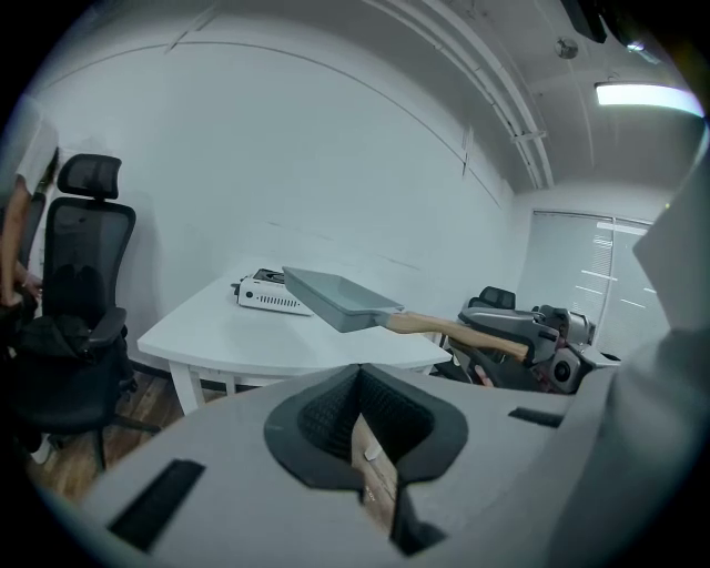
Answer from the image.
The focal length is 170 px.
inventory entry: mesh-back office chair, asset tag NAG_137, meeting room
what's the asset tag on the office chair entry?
NAG_137

Compute the depth of point (283, 225) in camera coordinates. I need it in m. Number only.
0.787

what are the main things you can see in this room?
table, portable stove, wooden-handled pan, office chairs, robot gripper

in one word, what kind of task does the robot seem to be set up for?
cooking

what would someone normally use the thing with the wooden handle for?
cooking or frying food

Determine the distance from the white portable stove seen at (270, 294) to point (236, 220). I need it in m. Number only.
0.484

Judging from the image, how far is point (479, 277) from the table seen at (255, 338)? I need it in m. Number only.
2.067

